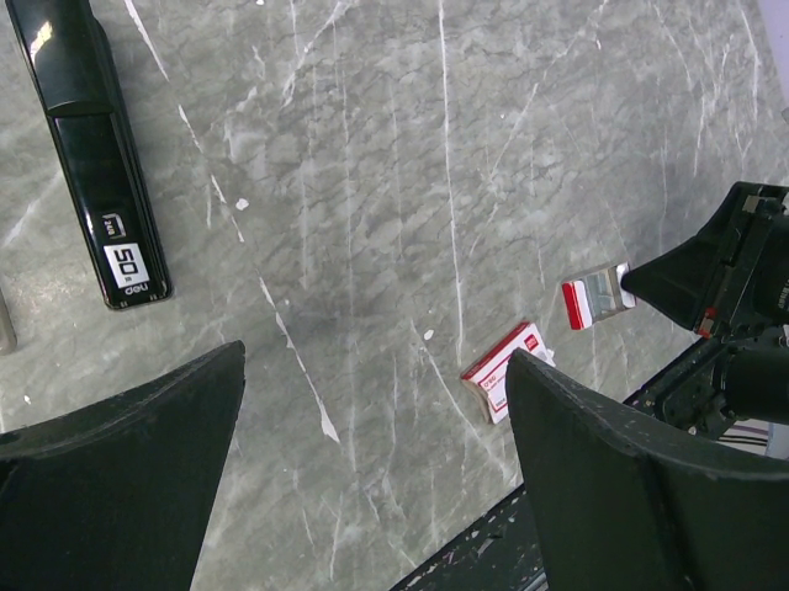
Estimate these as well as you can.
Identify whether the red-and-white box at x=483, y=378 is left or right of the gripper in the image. Right.
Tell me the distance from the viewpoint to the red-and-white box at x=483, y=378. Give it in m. Approx. 0.327 m.
